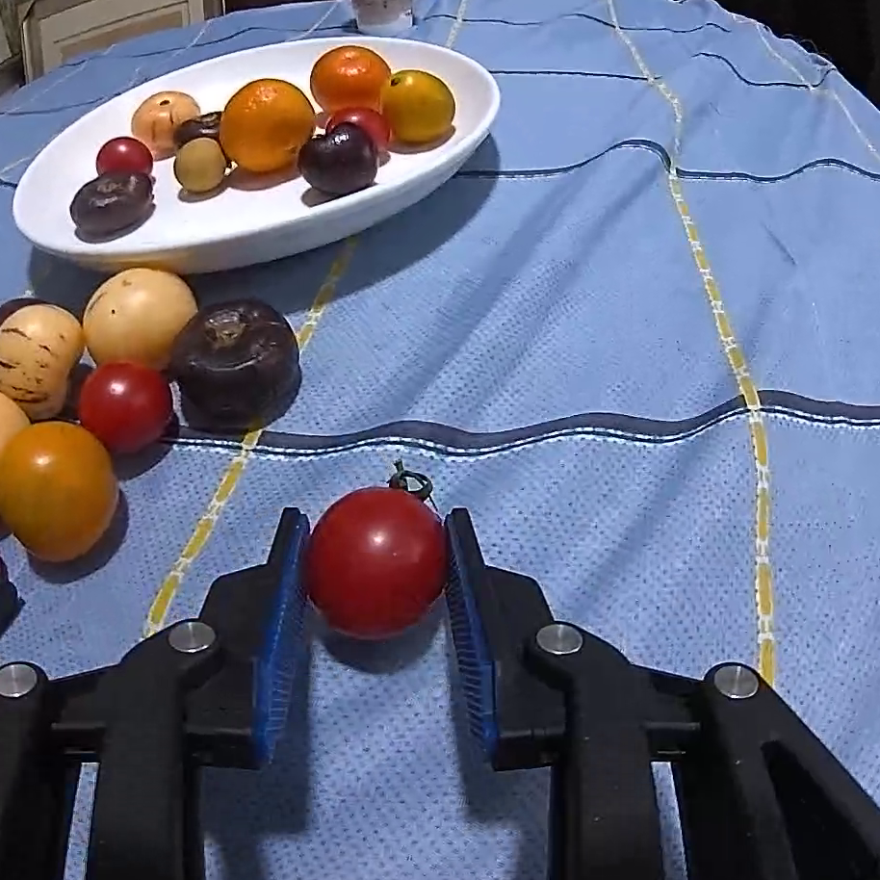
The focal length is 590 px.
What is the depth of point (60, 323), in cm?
17.9
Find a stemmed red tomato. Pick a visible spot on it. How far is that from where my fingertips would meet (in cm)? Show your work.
Where the fingertips would meet: pixel (382, 541), depth ≈ 12.9 cm
Stemmed red tomato: pixel (375, 564), depth ≈ 10.5 cm
Ahead = object depth − fingertip depth = 10.5 − 12.9 = -2.4 cm
Right of the fingertips ≈ -0.2 cm
Down from the fingertips ≈ -0.2 cm
Total distance = √(ahead² + right² + down²) = √((-2.4)² + (-0.2)² + (-0.2)²) = 2.4 cm
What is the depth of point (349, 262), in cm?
23.3
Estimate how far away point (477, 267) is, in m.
0.219
